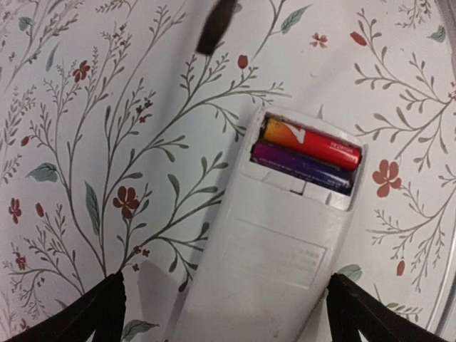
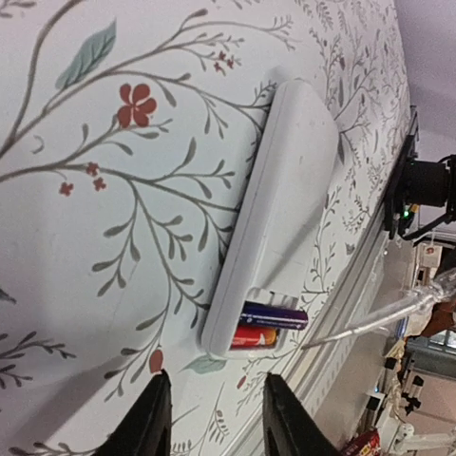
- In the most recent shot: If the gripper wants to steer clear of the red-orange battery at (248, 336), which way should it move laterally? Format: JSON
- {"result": "left"}
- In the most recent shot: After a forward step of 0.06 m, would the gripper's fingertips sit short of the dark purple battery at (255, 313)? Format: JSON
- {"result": false}
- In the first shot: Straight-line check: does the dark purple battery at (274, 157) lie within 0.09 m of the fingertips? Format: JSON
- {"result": true}
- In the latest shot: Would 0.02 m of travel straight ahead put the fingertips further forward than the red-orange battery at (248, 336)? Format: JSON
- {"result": false}
